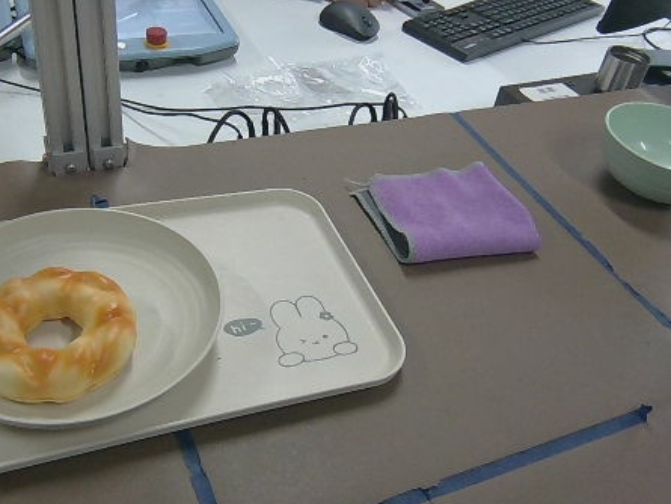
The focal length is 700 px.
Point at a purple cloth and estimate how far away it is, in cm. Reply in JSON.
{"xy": [439, 215], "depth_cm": 61.2}
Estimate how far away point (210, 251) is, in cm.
56.3
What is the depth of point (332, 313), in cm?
52.7
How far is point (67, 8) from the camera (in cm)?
52.1
